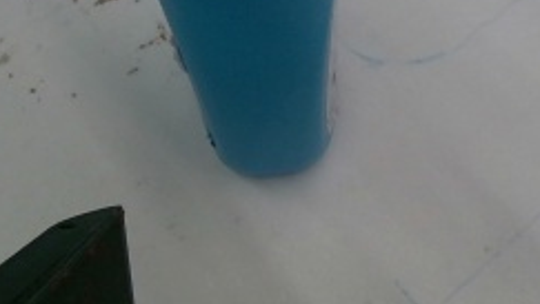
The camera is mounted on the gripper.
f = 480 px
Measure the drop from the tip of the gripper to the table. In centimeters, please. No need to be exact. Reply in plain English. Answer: I'd estimate 6 centimeters.
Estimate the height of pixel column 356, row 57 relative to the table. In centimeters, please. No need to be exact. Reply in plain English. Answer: It's 0 centimeters up.
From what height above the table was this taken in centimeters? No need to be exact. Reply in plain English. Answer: The camera is at 16 centimeters.
